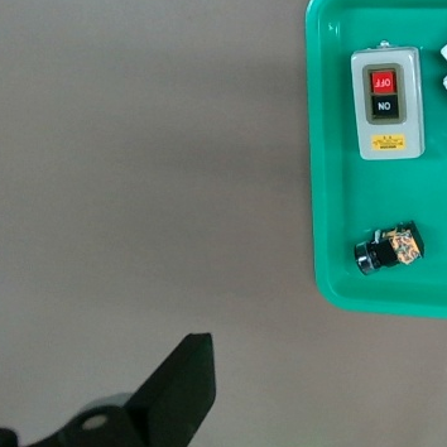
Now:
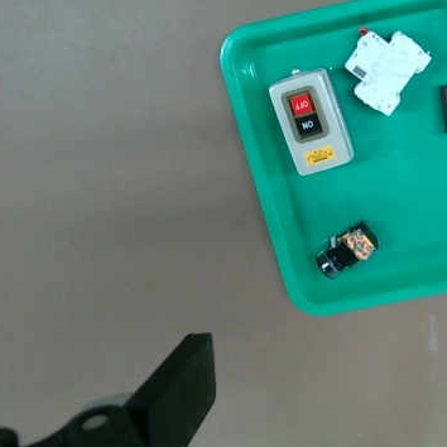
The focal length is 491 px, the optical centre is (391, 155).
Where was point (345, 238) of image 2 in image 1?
[391, 235]
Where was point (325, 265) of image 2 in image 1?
[362, 258]
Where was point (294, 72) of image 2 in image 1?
[383, 44]
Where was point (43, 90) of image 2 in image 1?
[117, 2]
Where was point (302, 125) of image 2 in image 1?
[378, 105]
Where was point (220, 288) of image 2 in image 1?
[247, 251]
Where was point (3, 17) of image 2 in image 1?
out of view
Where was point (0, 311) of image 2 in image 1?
[29, 215]
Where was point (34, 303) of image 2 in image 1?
[62, 217]
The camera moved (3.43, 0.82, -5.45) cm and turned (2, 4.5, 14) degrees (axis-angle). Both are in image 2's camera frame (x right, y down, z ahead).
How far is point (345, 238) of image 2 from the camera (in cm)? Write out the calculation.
In image 1: (391, 235)
Lens distortion: small
Corrected for the turn = (391, 235) rotated by (-2, -4.5, -14) degrees = (374, 255)
Shift in x = 374 - 345 = 29 px
Pixels from centre = 374 - 391 = -17 px
Depth = (focal length * move right - pixels from centre * move ahead) / shift = (491 * 3.43 - (-17) * (-5.45)) / 29 = (1684.13 - 92.65) / 29 = 1591.48 / 29 = 54.9 cm
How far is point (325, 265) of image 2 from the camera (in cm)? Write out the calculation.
In image 1: (362, 258)
Lens distortion: small
Corrected for the turn = (362, 258) rotated by (-2, -4.5, -14) degrees = (351, 285)
Shift in x = 351 - 325 = 26 px
Pixels from centre = 351 - 391 = -40 px
Depth = (focal length * move right - pixels from centre * move ahead) / shift = (491 * 3.43 - (-40) * (-5.45)) / 26 = (1684.13 - 218) / 26 = 1466.13 / 26 = 56.4 cm
